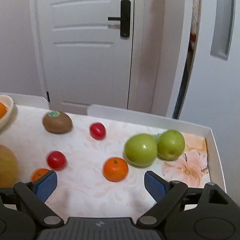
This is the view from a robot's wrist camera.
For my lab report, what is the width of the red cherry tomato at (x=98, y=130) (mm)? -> About 31 mm.
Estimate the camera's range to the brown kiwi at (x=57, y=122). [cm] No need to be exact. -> About 31 cm.
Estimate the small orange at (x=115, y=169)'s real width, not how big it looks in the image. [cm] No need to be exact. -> About 4 cm.
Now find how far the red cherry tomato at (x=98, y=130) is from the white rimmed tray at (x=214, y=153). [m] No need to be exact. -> About 0.22 m.
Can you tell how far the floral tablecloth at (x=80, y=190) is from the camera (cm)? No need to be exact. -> About 23 cm.
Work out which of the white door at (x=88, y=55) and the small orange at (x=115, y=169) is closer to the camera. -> The small orange.
